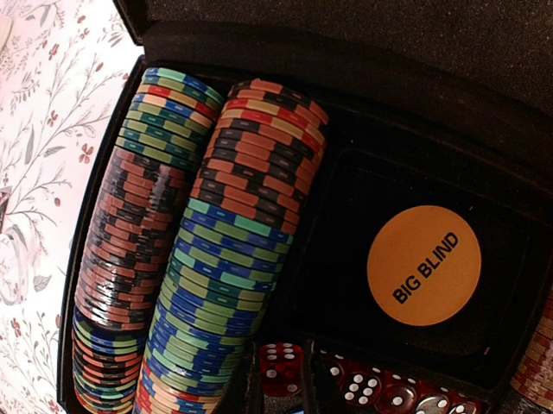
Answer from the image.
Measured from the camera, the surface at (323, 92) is 90 mm away.
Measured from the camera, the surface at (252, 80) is 88 mm away.
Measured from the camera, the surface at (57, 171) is 166 mm away.
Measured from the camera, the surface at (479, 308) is 99 mm away.
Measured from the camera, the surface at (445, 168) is 88 mm away.
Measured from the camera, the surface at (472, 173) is 83 mm away.
